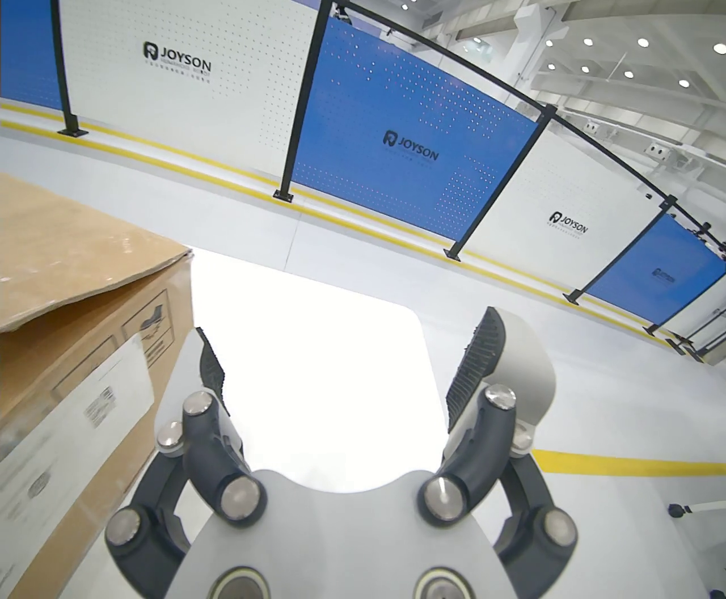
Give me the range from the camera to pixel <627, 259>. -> The depth is 232 centimetres.
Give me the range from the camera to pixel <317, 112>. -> The depth is 168 centimetres.
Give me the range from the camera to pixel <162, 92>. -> The depth is 157 centimetres.
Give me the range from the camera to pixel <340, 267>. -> The depth is 160 centimetres.
